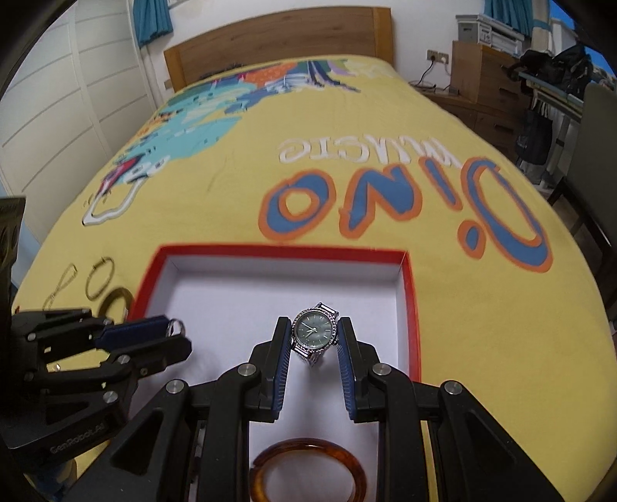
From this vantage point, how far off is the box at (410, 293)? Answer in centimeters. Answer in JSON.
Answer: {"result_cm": 14.1}
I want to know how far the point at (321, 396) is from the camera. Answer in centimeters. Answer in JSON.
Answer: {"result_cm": 14.1}
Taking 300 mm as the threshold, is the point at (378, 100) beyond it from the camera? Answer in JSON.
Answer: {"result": true}
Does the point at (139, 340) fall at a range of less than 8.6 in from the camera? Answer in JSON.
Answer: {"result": true}
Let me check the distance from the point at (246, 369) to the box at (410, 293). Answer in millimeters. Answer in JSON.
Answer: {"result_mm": 109}
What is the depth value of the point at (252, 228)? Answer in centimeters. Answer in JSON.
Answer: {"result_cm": 23.6}
